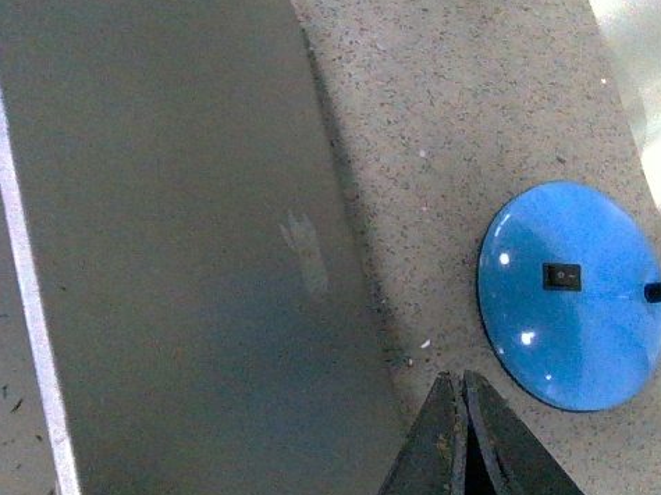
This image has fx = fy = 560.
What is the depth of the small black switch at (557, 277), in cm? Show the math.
True size: about 2.1 cm
Edges: (543, 277), (580, 277)
Size in pixels = 580 - 543 = 37 px
Depth = focal length * true size / size in pixels = 560 * 2.1 / 37 = 31.8 cm
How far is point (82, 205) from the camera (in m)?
0.091
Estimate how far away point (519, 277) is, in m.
0.308
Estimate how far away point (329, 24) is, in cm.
31.3
